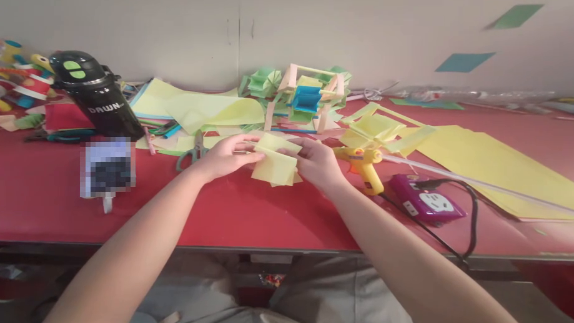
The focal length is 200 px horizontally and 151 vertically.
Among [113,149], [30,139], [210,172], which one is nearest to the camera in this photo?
[210,172]

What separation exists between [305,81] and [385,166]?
0.331 meters

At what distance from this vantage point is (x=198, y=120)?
449 millimetres

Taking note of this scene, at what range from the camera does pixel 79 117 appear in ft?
1.163

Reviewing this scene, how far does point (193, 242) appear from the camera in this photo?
11.55 inches

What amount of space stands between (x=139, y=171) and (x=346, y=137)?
432mm

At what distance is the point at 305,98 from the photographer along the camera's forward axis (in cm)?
42.7

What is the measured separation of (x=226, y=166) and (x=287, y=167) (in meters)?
0.097

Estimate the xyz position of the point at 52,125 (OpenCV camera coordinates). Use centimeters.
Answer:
(-54.3, -10.8, 33.7)

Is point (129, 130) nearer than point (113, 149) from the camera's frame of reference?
No

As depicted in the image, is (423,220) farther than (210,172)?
Yes

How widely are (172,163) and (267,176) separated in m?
0.207

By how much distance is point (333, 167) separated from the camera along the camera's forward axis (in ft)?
1.063

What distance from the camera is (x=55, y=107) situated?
335 millimetres

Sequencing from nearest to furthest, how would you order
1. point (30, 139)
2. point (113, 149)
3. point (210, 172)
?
1. point (210, 172)
2. point (113, 149)
3. point (30, 139)

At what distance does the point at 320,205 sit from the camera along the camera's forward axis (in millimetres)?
344

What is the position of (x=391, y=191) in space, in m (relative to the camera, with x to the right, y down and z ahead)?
(0.181, 0.070, 0.420)

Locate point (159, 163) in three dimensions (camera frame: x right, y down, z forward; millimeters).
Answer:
(-260, 9, 357)

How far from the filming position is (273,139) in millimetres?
350

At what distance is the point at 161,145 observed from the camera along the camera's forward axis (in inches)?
15.38

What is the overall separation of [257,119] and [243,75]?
0.847ft

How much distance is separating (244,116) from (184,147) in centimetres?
18.3
